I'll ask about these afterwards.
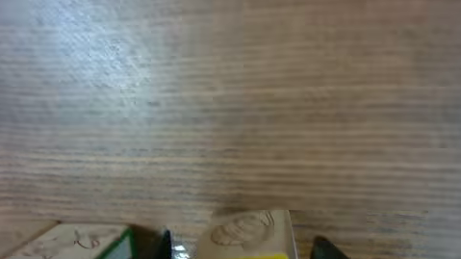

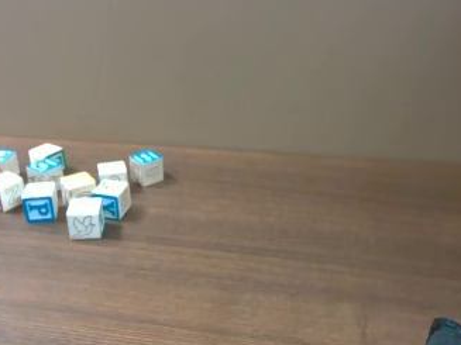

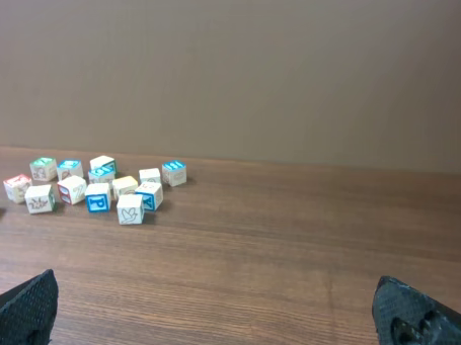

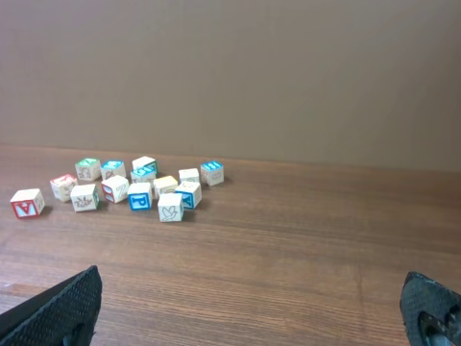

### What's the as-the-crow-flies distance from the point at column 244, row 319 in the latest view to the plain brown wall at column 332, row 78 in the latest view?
0.423m.

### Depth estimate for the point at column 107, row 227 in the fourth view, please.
0.441m.

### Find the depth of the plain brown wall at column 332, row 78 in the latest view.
0.536m.

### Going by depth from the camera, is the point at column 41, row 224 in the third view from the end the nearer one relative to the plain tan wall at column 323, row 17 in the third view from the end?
Yes.

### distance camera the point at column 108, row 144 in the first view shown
0.116m.

